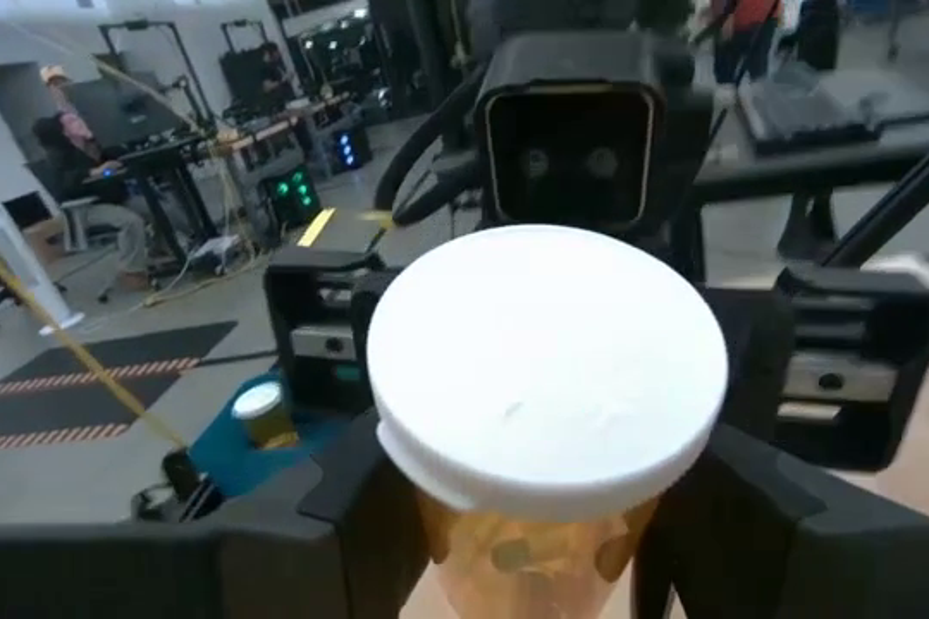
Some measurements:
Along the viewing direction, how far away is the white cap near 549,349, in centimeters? Roughly 7.0 cm from the viewpoint.
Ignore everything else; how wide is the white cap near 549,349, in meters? It's about 0.044 m across.
